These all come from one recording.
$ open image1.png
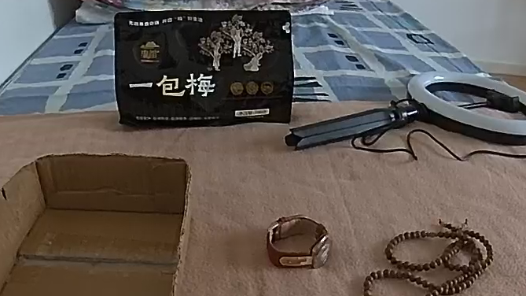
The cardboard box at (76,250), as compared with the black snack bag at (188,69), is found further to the left in the image.
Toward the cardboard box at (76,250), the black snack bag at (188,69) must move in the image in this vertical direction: down.
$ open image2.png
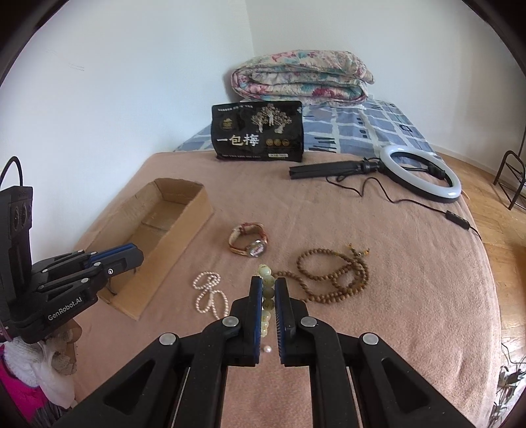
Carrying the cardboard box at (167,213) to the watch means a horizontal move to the right in the frame.
